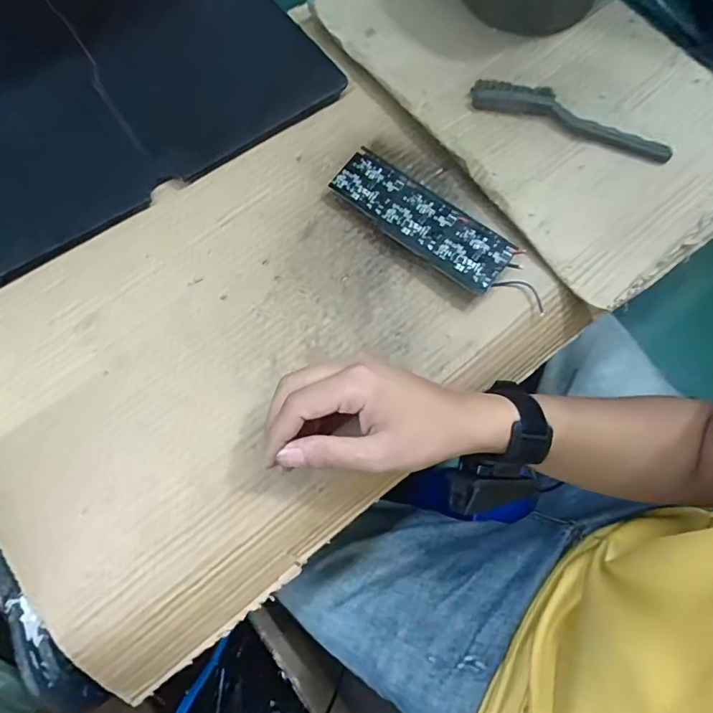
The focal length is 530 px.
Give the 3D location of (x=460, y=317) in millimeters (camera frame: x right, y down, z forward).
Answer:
(82, -31, 413)

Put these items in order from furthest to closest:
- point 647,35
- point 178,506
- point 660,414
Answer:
point 647,35 → point 660,414 → point 178,506

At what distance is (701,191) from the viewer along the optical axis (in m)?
0.448

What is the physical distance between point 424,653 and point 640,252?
410mm

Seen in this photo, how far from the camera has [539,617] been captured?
0.454 meters

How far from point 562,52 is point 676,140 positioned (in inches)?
4.98

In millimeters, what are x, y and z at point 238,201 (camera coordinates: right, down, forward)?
(-99, -130, 441)

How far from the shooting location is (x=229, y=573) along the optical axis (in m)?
0.376

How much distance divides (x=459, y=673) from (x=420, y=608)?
0.063 meters

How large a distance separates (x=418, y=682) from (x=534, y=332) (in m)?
0.350

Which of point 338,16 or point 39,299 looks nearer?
point 39,299

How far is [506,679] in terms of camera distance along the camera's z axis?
1.552 ft

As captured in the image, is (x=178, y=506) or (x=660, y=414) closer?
(x=178, y=506)

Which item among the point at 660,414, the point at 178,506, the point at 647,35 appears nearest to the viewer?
the point at 178,506

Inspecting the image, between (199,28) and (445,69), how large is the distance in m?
0.241

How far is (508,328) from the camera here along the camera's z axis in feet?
1.366

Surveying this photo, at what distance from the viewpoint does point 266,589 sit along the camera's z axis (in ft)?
1.281

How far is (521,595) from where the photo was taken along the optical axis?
0.488m

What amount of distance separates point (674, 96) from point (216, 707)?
106.5 centimetres

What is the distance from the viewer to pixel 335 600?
0.562 meters

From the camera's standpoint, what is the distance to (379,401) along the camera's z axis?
1.060 ft

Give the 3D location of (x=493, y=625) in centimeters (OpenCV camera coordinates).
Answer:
(12.7, 24.9, 48.9)
